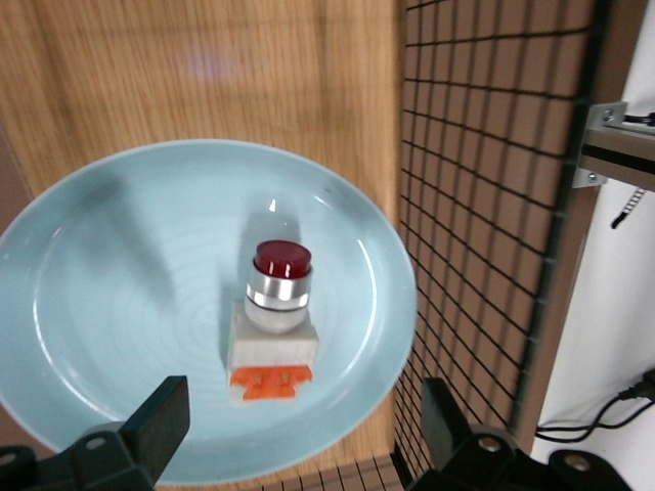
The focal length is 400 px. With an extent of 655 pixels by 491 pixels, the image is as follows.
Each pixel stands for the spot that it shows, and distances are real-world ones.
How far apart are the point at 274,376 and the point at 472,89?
142mm

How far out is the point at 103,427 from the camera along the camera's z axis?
187mm

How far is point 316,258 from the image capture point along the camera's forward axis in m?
0.188

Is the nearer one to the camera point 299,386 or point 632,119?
point 299,386

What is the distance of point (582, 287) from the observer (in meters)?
0.478

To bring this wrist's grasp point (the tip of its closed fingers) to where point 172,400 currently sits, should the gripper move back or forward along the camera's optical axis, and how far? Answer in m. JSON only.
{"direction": "back", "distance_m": 0.029}

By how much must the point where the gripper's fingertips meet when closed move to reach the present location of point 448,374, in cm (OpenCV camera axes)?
(6.2, -0.7, 0.9)

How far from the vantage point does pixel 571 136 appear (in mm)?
94

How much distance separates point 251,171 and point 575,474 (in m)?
0.140

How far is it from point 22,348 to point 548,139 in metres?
0.208

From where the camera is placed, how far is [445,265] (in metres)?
0.162

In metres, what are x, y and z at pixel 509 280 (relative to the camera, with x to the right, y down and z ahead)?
(0.056, 0.010, 0.124)

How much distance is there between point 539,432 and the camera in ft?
1.924

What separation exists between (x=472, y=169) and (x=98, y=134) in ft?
0.449

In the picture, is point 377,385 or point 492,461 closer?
point 492,461

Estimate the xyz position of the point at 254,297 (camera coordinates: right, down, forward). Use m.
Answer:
(-0.033, 0.020, 0.170)

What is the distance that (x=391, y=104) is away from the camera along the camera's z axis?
6.65 inches

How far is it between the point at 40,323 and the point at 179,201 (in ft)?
0.264

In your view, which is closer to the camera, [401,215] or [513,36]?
[513,36]

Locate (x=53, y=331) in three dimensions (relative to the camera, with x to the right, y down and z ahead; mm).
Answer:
(-121, 36, 172)

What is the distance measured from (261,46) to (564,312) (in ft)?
1.612

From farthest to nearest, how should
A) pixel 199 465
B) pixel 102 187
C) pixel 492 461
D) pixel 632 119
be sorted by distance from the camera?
pixel 632 119 > pixel 199 465 > pixel 102 187 > pixel 492 461

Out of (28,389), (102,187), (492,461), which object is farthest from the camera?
(28,389)

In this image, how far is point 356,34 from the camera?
154mm

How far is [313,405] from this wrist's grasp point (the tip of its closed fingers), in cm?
6.8

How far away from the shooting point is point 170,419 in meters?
0.134

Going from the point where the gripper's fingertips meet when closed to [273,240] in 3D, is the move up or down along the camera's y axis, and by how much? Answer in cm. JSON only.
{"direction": "up", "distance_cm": 6.6}
